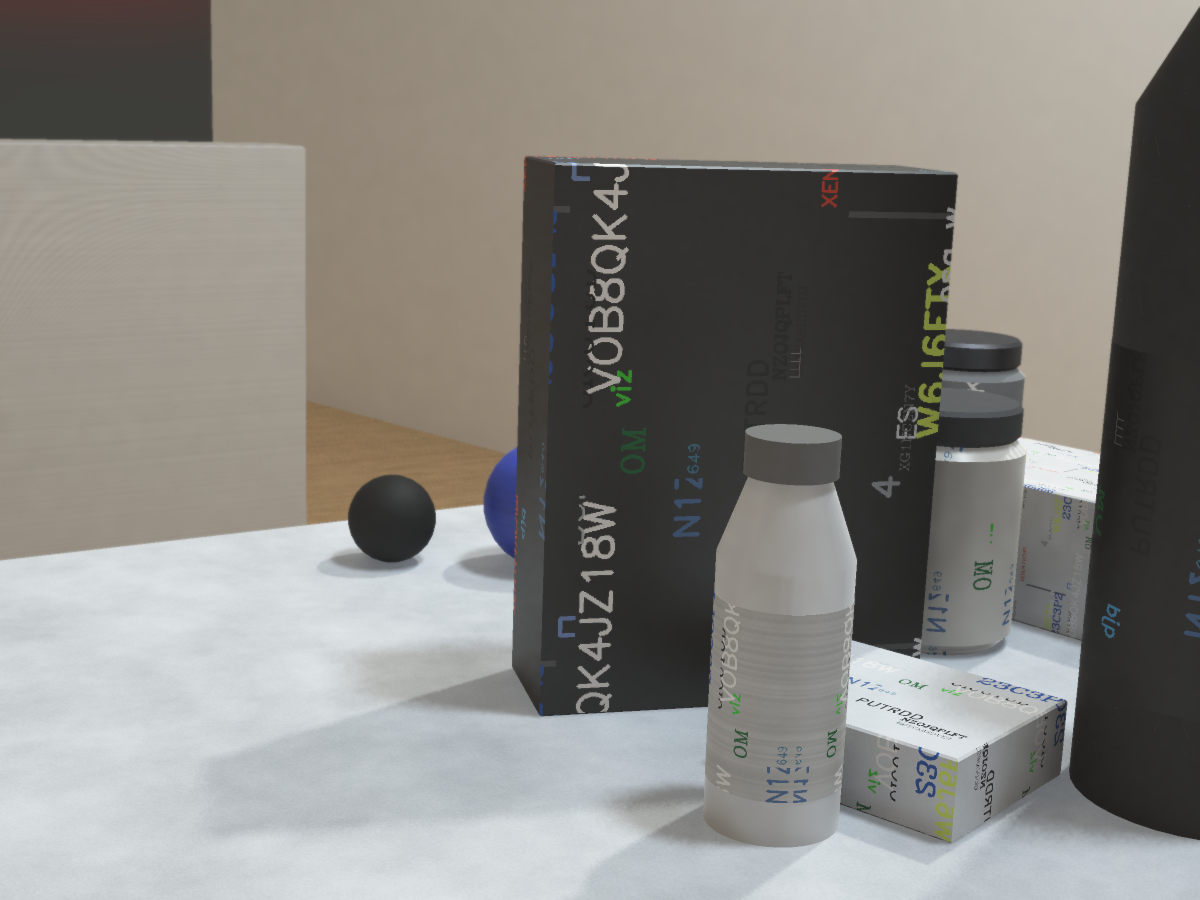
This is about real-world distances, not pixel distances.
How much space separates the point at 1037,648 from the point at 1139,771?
0.590 feet

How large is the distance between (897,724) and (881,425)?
0.425 feet

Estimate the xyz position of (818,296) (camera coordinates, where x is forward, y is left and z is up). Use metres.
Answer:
(0.617, -0.081, 0.057)

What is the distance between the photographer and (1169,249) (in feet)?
1.704

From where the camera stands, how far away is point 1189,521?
52.4 cm

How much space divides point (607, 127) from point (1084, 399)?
1479 millimetres

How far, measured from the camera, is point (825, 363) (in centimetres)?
62.3

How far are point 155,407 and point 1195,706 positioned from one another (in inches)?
99.52

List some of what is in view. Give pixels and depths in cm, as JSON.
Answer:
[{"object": "box", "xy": [943, 743], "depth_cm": 53.8}]

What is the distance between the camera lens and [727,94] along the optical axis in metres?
3.934

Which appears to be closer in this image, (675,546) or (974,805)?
(974,805)

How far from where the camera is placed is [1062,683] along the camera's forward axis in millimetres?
683

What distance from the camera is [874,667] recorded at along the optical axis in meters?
0.607

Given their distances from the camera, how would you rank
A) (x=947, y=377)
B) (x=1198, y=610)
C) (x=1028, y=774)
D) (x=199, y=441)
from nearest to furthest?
(x=1198, y=610) < (x=1028, y=774) < (x=947, y=377) < (x=199, y=441)

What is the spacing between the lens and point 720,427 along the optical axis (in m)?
0.619

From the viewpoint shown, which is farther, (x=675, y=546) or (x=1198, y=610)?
(x=675, y=546)

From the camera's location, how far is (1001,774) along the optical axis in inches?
21.67

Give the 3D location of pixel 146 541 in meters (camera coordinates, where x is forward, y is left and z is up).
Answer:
(2.906, 0.791, -0.160)
